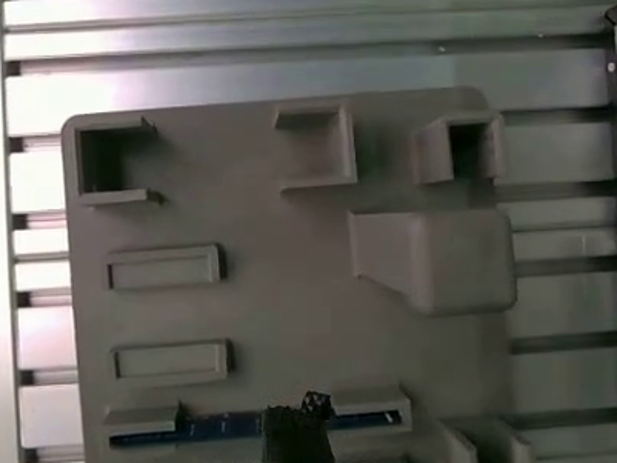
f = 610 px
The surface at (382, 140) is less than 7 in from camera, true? No.
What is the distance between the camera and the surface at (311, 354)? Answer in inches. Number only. 12.2
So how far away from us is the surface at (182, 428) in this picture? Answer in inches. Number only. 11.3
